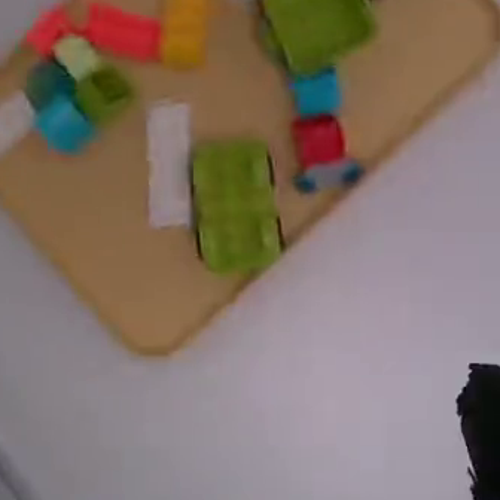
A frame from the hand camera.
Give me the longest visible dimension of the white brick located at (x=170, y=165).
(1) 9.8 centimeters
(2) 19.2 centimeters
1
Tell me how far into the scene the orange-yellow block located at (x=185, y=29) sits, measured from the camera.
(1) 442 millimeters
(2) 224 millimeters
1
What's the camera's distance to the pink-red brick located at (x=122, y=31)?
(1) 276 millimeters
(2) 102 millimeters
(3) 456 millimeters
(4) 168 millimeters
3
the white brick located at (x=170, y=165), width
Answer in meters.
0.032 meters.
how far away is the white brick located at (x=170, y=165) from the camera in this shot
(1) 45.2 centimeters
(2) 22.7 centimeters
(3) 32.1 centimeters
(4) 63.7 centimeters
1
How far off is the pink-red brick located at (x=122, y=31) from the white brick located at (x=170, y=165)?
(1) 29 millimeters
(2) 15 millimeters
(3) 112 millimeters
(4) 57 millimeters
3
